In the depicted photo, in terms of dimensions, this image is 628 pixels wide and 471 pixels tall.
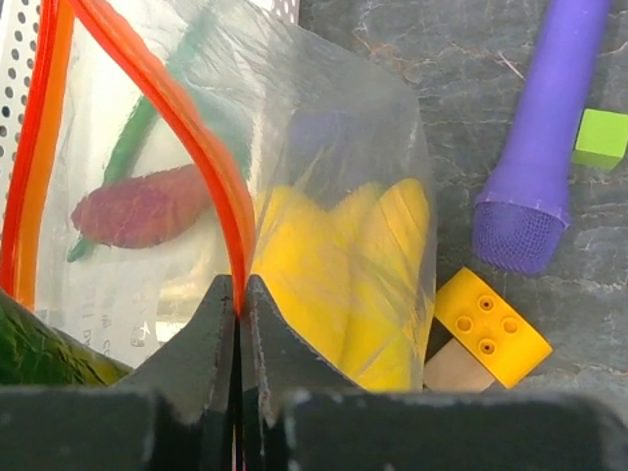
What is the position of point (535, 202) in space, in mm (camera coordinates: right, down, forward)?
(114, -18, 316)

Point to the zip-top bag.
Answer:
(310, 126)

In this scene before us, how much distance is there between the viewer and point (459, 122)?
379mm

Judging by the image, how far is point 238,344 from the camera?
0.10m

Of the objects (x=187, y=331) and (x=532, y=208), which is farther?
(x=532, y=208)

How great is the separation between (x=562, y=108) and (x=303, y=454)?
0.34m

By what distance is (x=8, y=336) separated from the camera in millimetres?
99

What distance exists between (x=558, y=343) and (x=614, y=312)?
0.111ft

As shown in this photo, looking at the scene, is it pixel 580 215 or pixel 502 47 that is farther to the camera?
pixel 502 47

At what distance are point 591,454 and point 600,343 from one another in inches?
13.37

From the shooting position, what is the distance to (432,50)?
39.1 cm

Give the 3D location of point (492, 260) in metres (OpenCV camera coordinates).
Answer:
(0.098, 0.014, 0.335)

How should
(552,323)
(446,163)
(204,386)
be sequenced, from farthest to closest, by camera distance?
(446,163)
(552,323)
(204,386)

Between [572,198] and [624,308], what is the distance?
67 mm

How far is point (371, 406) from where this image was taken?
0.04 metres

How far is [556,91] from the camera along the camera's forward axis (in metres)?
0.34

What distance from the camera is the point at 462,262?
0.36 metres

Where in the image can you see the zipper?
(150, 86)

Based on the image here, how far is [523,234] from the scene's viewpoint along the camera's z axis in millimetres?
319
